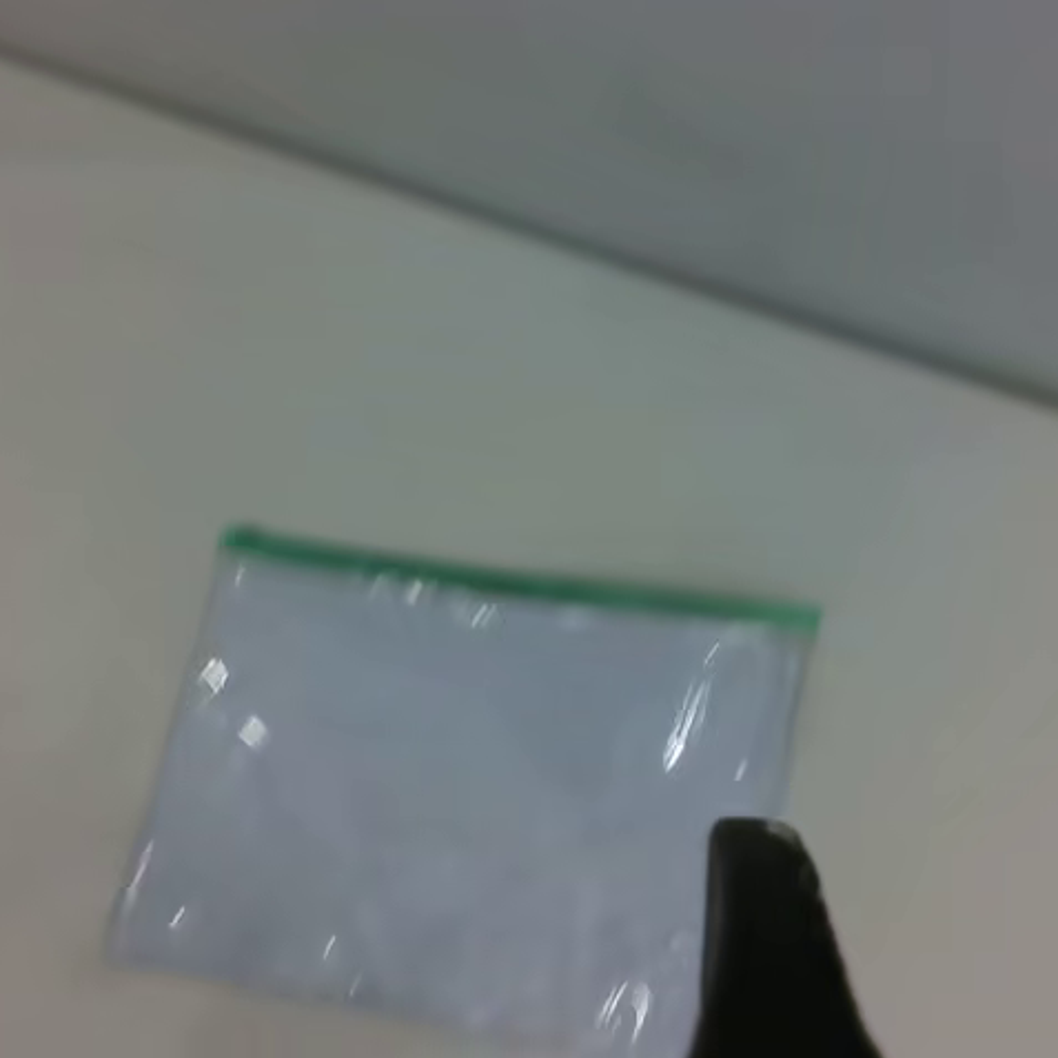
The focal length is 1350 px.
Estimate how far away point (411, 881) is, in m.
0.652
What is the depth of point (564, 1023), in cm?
62.1
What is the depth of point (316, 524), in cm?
72.8
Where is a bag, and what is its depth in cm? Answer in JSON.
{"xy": [462, 777], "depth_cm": 66.8}
